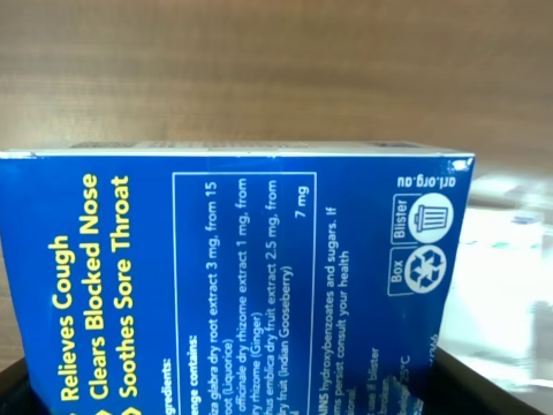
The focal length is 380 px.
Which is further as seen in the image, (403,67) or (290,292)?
(403,67)

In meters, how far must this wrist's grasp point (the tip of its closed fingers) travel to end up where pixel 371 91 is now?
0.23

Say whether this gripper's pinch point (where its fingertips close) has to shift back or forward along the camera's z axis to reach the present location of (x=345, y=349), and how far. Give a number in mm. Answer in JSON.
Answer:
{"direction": "back", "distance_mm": 26}

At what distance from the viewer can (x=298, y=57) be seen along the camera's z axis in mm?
273

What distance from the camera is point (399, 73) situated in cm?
28.2

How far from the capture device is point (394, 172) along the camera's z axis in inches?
2.59

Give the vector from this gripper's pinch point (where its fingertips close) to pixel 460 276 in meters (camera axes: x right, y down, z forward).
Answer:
(0.139, 0.015, 0.182)

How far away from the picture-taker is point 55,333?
5.9cm

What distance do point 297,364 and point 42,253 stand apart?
0.05 meters

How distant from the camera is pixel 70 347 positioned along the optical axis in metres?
0.06

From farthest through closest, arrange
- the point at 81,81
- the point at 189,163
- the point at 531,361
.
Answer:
the point at 531,361
the point at 81,81
the point at 189,163

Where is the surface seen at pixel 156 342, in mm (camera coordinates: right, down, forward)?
(-21, 23, 62)

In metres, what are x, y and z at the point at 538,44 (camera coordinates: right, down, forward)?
(0.197, -0.123, 0.299)

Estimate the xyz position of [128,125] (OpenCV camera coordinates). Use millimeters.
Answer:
(-104, -58, 253)

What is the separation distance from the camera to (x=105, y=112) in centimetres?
25.2

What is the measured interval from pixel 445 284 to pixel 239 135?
0.21 meters

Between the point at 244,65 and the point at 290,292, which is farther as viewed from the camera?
the point at 244,65

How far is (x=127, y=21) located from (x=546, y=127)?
0.32 meters

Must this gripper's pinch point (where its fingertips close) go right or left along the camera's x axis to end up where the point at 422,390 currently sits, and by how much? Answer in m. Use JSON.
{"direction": "right", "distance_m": 0.038}

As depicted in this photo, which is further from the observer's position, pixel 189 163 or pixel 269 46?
pixel 269 46

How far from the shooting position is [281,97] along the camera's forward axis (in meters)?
0.27

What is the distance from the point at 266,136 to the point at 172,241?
0.21 m

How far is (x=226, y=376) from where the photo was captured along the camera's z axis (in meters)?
0.07

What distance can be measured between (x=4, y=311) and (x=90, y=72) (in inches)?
6.87

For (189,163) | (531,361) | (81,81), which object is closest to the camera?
(189,163)

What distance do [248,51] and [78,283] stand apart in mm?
245

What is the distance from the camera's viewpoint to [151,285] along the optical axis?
0.06 m
